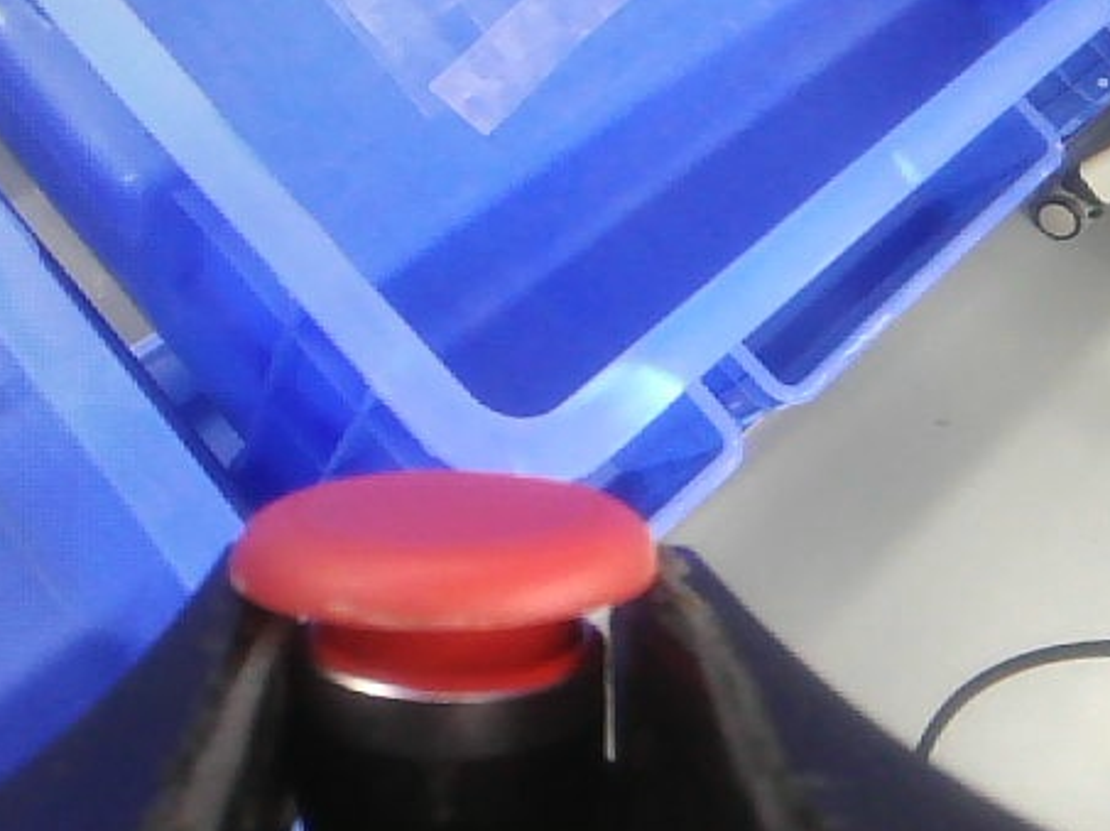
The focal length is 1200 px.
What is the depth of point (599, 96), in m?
0.50
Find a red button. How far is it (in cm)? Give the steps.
Position in the image: (437, 579)
Edges: (234, 580), (650, 580)
Size in pixels = 650 − 234 = 416 px
Physical size ≈ 3.1 cm
Depth = focal length × physical size ÷ size in pixels = 1200 × 3.1 ÷ 416 = 8.9 cm
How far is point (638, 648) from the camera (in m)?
0.09
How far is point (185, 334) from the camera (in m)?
0.35
